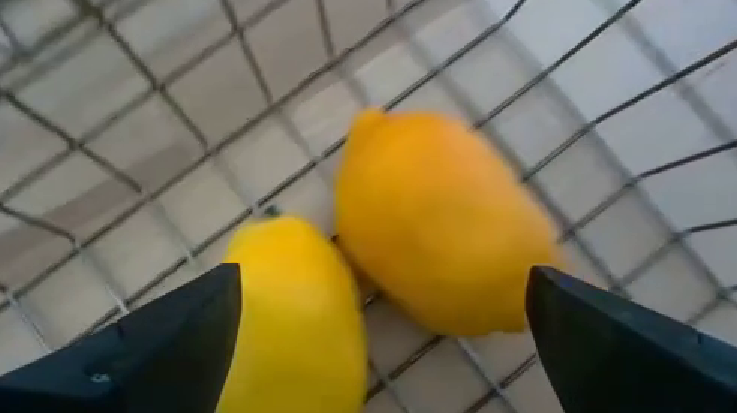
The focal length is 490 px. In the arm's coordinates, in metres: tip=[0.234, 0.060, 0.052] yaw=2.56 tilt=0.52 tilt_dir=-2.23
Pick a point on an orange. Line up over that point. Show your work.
Orange: at (442, 228)
Spot straight below the gripper: (354, 287)
Offset right in the image ≈ 0.022 m
Offset up in the image ≈ 0.014 m
Image right, in the arm's axes = (cos(yaw), sin(yaw)) = (cos(2.56), sin(2.56)) = (-0.836, 0.549)
Image up, in the arm's axes = (-sin(yaw), cos(yaw)) = (-0.549, -0.836)
Move = offset right × image right + offset up × image up = 0.022 × (-0.836, 0.549) + 0.014 × (-0.549, -0.836) = (-0.026, 0.000) m
New position = tip + move = (0.234, 0.060) + (-0.026, 0.000) = (0.208, 0.060) m
Length of the move = √((-0.026)² + 0.000²) = 0.026 m
Lined up before moving (within 0.02 m)? 0.026 ≥ 0.02, so no
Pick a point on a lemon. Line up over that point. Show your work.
Lemon: at (288, 332)
Spot straight below the gripper: (354, 287)
Offset right in the image ≈ -0.019 m
Offset up in the image ≈ -0.013 m
Image right, in the arm's axes = (cos(yaw), sin(yaw)) = (cos(2.56), sin(2.56)) = (-0.836, 0.549)
Image up, in the arm's axes = (-sin(yaw), cos(yaw)) = (-0.549, -0.836)
Move = offset right × image right + offset up × image up = -0.019 × (-0.836, 0.549) + (-0.013) × (-0.549, -0.836) = (0.023, 0.000) m
New position = tip + move = (0.234, 0.060) + (0.023, 0.000) = (0.257, 0.060) m
Length of the move = √(0.023² + 0.000²) = 0.023 m
Lined up before moving (within 0.02 m)? 0.023 ≥ 0.02, so no
